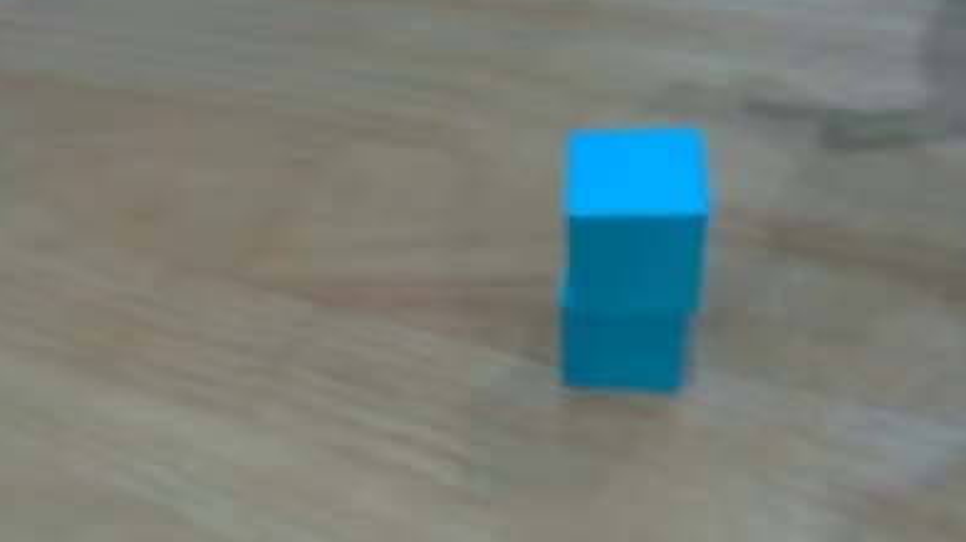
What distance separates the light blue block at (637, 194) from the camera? 21 centimetres
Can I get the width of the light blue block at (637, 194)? 3 centimetres
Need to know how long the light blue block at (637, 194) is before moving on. 4 centimetres
